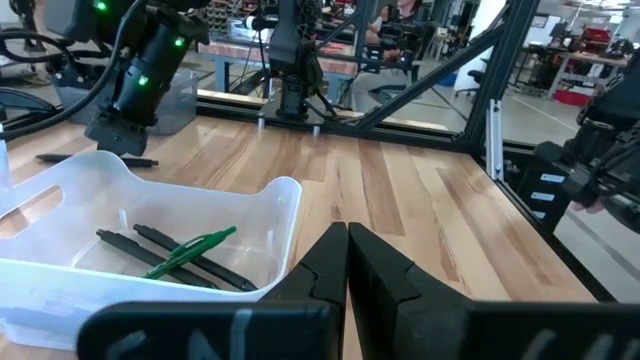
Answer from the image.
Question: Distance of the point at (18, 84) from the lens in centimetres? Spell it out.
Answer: three hundred ten centimetres

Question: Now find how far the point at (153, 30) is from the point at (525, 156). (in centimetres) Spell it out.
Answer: sixty-five centimetres

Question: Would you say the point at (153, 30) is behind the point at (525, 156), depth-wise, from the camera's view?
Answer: no

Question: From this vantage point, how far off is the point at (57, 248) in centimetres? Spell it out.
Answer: twenty-five centimetres

